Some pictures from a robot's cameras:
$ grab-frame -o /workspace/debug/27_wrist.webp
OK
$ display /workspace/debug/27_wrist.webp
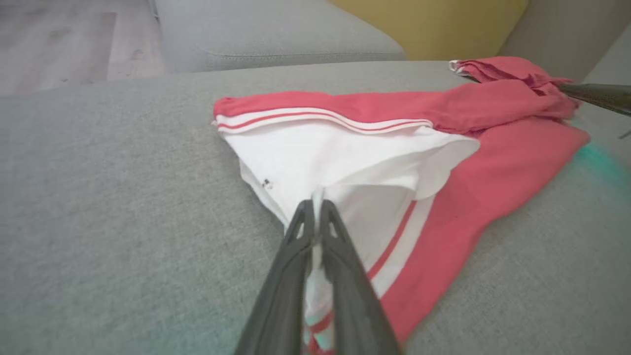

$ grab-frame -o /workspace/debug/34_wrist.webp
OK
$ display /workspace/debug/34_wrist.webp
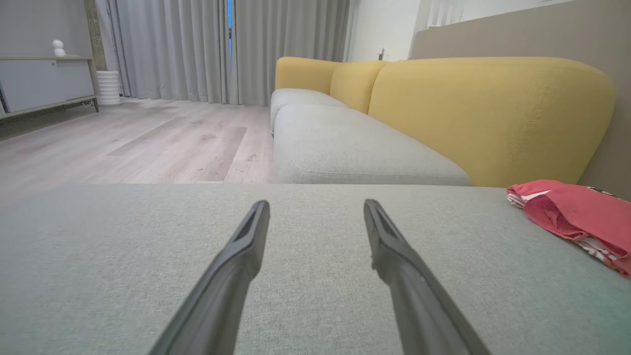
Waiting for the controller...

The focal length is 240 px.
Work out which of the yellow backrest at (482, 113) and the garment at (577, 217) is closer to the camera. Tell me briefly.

The garment is in front.

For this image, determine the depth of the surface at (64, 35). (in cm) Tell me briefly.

Around 212.3 cm.

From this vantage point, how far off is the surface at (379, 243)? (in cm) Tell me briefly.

About 8.4 cm.

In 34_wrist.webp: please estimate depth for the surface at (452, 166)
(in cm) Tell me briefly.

Looks like 70.8 cm.

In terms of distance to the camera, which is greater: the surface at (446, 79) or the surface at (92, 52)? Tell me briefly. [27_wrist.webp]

The farther one is the surface at (92, 52).

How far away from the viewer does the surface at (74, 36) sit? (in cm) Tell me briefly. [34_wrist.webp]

About 223.6 cm from the camera.

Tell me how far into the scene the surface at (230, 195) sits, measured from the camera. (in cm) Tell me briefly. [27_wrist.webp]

Somewhere near 14.8 cm.

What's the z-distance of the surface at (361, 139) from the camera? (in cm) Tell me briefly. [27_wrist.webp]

It's 16.8 cm away.

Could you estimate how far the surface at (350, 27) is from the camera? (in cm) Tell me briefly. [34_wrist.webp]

It's roughly 305.4 cm from the lens.

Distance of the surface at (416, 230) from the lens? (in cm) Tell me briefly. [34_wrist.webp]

About 30.5 cm.

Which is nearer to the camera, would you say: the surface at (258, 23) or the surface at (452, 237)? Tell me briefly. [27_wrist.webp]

That's the surface at (452, 237).

